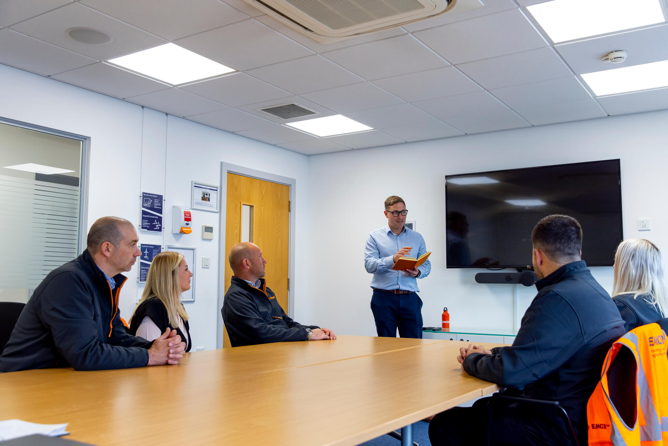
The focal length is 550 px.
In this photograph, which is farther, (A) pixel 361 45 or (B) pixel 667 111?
(B) pixel 667 111

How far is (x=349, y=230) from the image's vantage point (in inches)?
249

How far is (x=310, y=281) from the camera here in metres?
6.59

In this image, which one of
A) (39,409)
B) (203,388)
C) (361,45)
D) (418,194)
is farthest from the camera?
(418,194)

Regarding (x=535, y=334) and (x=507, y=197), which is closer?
(x=535, y=334)

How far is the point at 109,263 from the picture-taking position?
227 centimetres

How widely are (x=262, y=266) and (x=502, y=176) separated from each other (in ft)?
9.75

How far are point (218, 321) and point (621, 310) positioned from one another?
3.76 metres

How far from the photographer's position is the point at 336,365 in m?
2.19

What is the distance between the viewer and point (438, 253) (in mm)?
5719

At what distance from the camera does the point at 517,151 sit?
17.6 ft

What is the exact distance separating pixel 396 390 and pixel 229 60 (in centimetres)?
271

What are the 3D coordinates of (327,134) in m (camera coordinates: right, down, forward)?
(-0.07, -0.92, 5.66)

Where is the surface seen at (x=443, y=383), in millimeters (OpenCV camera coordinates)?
(372, 544, 1856)

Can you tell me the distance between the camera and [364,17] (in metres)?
2.94

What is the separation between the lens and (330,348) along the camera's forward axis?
9.04 ft

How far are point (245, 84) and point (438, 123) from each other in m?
1.98

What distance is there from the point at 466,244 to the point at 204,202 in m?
2.62

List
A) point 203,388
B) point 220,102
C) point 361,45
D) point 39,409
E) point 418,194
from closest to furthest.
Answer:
point 39,409 < point 203,388 < point 361,45 < point 220,102 < point 418,194

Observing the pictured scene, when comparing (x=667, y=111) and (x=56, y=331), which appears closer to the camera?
(x=56, y=331)

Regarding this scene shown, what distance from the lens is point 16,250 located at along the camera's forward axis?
3916 mm

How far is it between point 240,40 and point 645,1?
2280mm

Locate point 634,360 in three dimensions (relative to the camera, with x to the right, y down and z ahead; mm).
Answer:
(921, 422, 1669)
